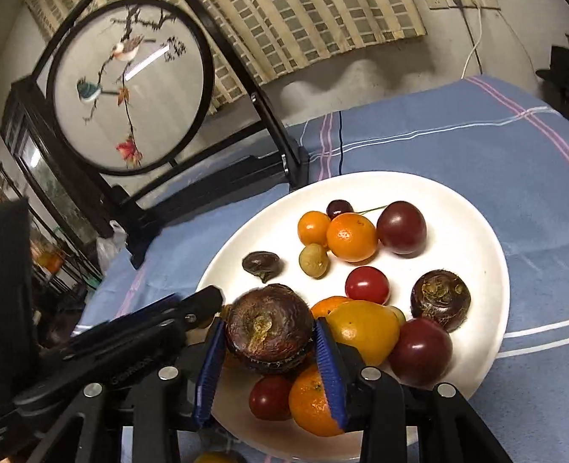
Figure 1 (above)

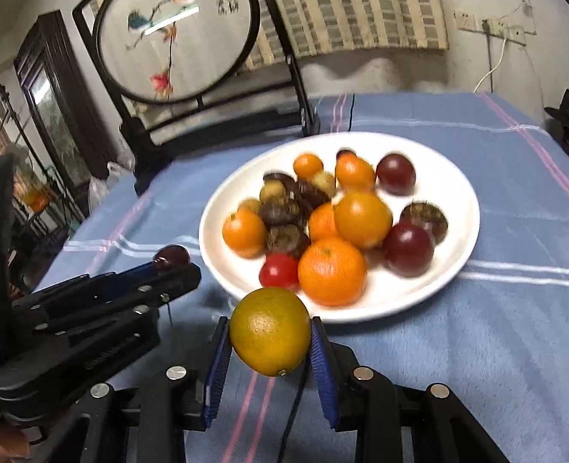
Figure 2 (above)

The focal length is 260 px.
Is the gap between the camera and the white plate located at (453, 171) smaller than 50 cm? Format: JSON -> {"value": true}
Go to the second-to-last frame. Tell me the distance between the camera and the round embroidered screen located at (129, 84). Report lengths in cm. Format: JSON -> {"value_cm": 28.9}
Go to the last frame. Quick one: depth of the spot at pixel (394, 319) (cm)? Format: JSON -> {"value_cm": 15.8}
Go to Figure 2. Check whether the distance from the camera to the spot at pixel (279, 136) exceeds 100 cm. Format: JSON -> {"value": false}
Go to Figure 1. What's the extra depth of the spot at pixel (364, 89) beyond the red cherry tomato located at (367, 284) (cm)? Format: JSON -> {"value_cm": 68.1}
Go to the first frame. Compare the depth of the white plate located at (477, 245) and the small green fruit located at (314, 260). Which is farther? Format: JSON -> {"value": "small green fruit"}
